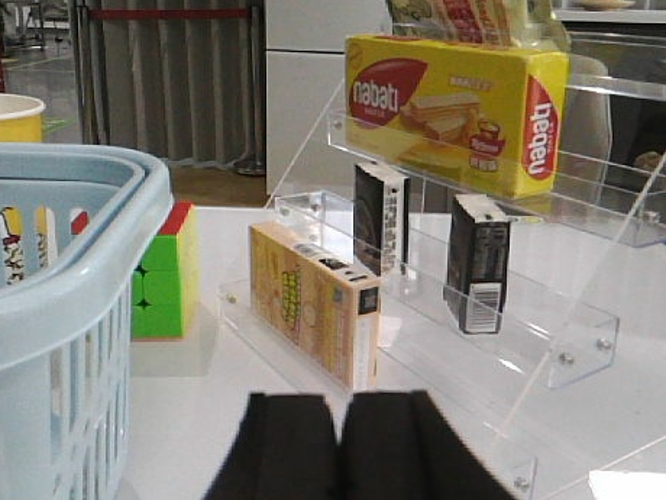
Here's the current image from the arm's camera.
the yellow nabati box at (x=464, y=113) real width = 92 millimeters.
